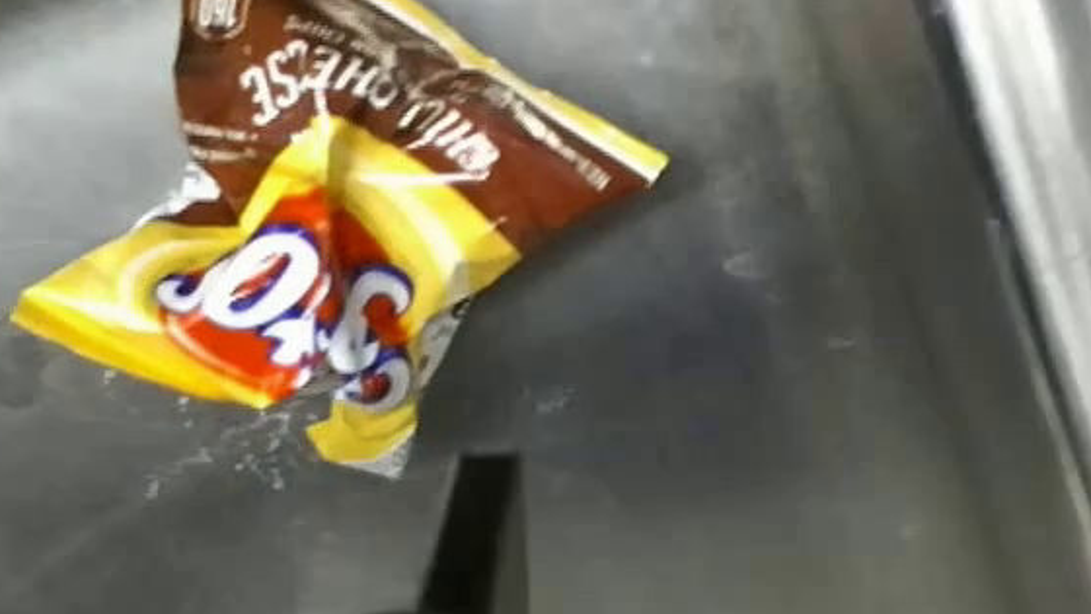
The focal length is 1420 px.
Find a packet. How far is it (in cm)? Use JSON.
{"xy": [396, 164], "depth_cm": 33.1}
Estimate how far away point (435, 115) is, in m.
0.333
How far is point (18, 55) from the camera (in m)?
0.354
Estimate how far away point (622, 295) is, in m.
0.375
